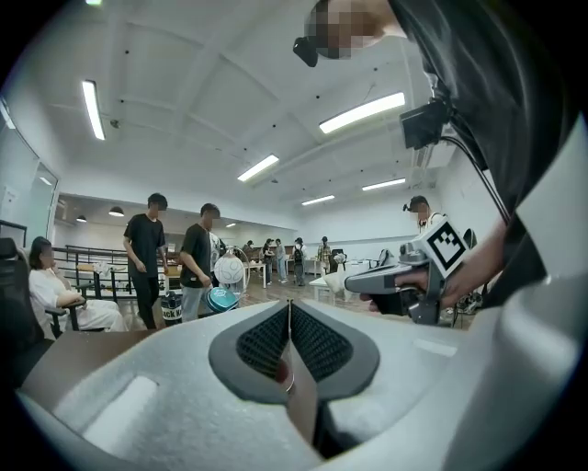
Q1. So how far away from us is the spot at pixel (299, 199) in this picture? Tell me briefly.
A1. The spot at pixel (299, 199) lies at roughly 18.2ft from the camera.

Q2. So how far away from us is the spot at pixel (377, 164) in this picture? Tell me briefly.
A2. The spot at pixel (377, 164) lies at roughly 11.0ft from the camera.

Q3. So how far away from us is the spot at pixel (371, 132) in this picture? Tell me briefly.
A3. The spot at pixel (371, 132) lies at roughly 7.8ft from the camera.

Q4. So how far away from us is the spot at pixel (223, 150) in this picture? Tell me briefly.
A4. The spot at pixel (223, 150) lies at roughly 9.9ft from the camera.

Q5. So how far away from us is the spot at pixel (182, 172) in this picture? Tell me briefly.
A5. The spot at pixel (182, 172) lies at roughly 9.8ft from the camera.

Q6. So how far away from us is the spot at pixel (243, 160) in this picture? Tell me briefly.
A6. The spot at pixel (243, 160) lies at roughly 10.8ft from the camera.

